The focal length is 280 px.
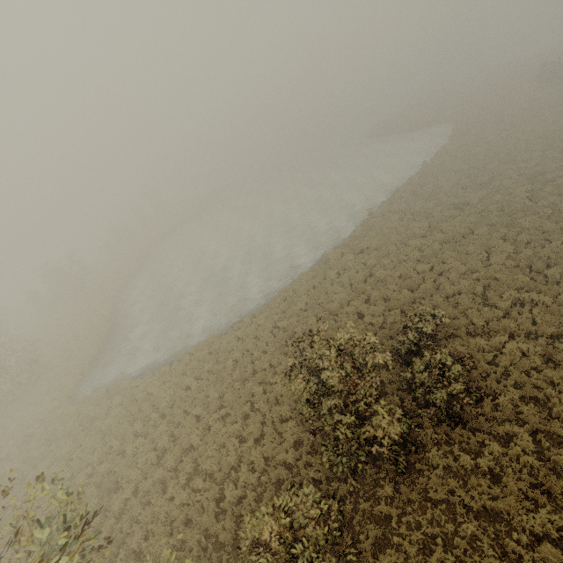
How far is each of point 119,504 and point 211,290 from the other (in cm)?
1675

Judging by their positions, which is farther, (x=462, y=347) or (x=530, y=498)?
(x=462, y=347)

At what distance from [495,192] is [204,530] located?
2656 centimetres

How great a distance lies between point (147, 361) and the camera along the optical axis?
67.2ft

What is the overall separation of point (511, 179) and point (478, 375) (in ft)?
60.9

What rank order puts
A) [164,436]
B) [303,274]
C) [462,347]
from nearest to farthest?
[462,347]
[164,436]
[303,274]

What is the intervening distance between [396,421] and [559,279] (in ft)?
37.1

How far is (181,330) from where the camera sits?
2248 centimetres

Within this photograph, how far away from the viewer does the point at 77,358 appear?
2428 centimetres

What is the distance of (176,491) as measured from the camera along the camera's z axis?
11320 mm

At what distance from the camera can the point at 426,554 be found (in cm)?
768

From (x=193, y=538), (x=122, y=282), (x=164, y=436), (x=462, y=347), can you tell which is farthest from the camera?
(x=122, y=282)

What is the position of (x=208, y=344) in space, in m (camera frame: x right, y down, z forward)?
(-4.88, 4.18, 18.72)

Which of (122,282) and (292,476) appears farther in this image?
(122,282)

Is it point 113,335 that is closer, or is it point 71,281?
point 113,335

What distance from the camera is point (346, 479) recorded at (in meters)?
9.79

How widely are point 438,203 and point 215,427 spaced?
73.2ft

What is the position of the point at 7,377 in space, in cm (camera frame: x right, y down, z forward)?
(-2090, 735, 2147)

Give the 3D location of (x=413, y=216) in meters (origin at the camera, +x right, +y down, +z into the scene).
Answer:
(10.67, -5.21, 22.69)

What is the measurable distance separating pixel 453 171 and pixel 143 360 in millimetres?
31307

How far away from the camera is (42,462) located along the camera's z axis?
15500mm

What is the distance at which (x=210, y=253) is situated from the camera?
34719mm
